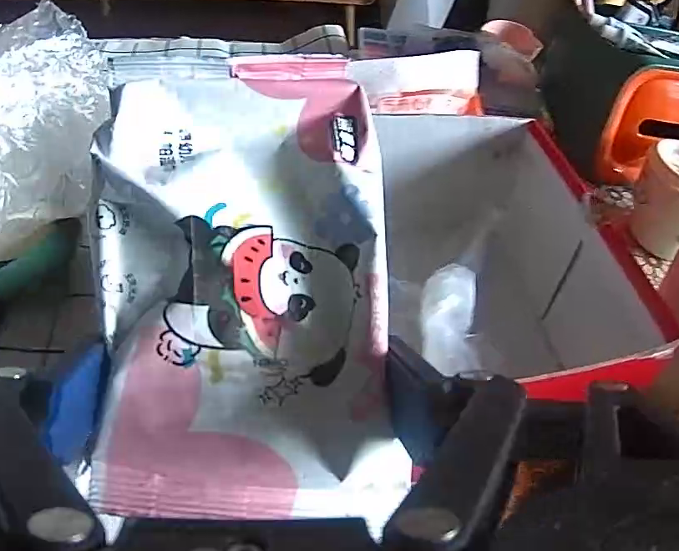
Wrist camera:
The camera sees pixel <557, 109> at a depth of 22.0 inches.
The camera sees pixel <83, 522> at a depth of 2.3 inches.
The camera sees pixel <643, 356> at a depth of 10.7 inches.
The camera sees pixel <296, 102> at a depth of 7.0 inches.
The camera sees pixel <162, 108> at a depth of 6.6 inches.
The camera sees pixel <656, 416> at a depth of 3.5 inches.
